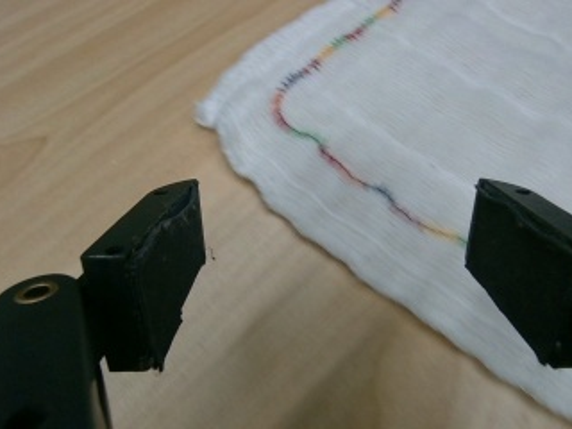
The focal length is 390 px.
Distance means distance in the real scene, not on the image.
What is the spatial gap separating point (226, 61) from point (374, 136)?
0.080 m

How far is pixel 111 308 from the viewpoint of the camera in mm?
73

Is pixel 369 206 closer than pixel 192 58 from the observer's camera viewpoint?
Yes

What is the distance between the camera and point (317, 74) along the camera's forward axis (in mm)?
175

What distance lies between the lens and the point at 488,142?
0.498ft

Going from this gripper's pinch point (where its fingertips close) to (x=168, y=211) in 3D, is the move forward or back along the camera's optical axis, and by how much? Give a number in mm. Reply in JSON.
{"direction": "back", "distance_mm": 24}

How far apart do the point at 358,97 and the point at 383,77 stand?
0.056ft

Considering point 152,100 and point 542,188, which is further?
point 152,100

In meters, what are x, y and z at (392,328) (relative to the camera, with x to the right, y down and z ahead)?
(0.034, 0.036, 0.121)

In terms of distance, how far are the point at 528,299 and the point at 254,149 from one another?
0.111 m

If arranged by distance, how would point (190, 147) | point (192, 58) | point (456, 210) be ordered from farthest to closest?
point (192, 58)
point (190, 147)
point (456, 210)

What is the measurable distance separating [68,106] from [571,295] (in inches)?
7.61

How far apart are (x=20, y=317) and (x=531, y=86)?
19.6 centimetres

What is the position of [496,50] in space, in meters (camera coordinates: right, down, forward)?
(0.099, -0.077, 0.176)

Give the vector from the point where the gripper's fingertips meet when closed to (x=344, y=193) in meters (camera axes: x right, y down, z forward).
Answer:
(0.005, -0.010, 0.034)

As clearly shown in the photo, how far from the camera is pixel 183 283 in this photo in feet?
0.299

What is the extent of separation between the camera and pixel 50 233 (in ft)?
0.480

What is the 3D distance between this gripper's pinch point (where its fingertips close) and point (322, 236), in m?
0.028

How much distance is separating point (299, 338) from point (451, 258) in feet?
0.192

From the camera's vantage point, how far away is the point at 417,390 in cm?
11.2

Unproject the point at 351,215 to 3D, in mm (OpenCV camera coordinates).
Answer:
(24, 0, 141)

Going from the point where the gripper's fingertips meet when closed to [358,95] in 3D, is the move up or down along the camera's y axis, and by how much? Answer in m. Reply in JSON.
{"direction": "up", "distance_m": 0.054}

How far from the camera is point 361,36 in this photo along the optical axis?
186 millimetres

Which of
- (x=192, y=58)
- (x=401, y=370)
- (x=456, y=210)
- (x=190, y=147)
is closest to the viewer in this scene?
(x=401, y=370)

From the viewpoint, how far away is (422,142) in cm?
15.4

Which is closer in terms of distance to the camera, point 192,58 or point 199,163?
point 199,163

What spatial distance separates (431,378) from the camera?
0.372 feet
